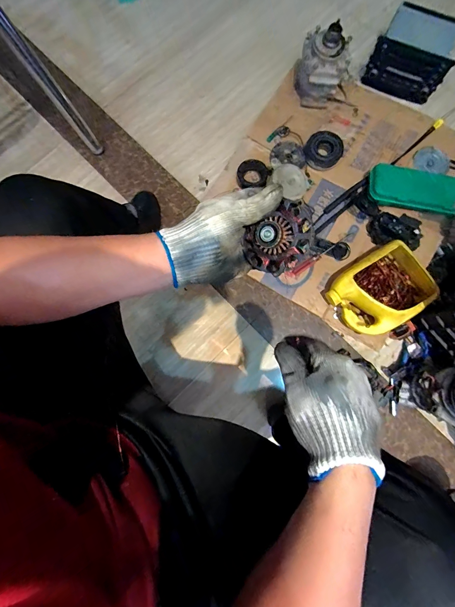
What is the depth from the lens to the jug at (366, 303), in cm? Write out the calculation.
Opposite edges: (338, 319), (419, 263)
Physical span parallel to the image plane ~ 25.0 cm
Span in the image = sqrt((419 - 338)**2 + (319 - 263)**2) = 98 px
Focal length ~ 300 px
Depth = focal length * physical span / span in the image = 300 * 25.0 / 98 = 76.5 cm
